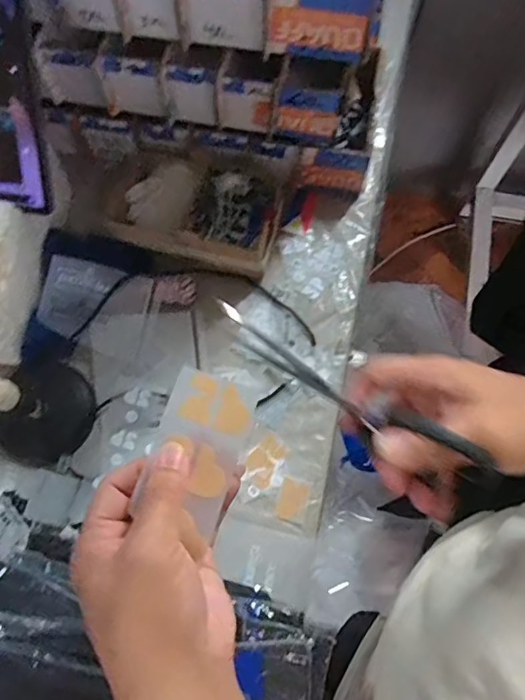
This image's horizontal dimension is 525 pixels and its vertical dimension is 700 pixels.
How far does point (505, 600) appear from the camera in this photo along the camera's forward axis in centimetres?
33.7

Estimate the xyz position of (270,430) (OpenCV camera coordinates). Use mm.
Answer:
(8, 86, 548)

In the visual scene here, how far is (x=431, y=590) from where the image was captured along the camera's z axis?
47.0 centimetres

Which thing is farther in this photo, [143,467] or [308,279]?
[308,279]

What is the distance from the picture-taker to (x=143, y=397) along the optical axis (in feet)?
1.838

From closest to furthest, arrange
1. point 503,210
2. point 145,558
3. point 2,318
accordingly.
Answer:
point 145,558, point 2,318, point 503,210

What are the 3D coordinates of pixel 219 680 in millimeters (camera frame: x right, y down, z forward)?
(-20, 156, 243)

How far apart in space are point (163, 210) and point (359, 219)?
0.233m

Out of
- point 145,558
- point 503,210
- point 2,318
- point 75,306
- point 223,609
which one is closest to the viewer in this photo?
point 145,558

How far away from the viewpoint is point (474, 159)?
1426 millimetres

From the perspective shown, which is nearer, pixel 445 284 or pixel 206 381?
pixel 206 381

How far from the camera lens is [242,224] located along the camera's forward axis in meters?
0.604

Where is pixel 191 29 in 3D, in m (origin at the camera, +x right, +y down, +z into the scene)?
(-0.067, -0.301, 0.484)

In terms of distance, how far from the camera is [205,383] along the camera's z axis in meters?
0.291

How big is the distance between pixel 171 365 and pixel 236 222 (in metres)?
0.183

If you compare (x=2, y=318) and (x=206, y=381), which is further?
(x=2, y=318)

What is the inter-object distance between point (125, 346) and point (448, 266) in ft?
3.824

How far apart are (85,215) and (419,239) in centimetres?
108.5

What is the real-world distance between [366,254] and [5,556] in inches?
19.83

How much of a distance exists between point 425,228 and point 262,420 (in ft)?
3.738

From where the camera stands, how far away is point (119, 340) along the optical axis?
1.879ft

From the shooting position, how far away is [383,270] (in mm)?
1495

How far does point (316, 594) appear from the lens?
798 millimetres
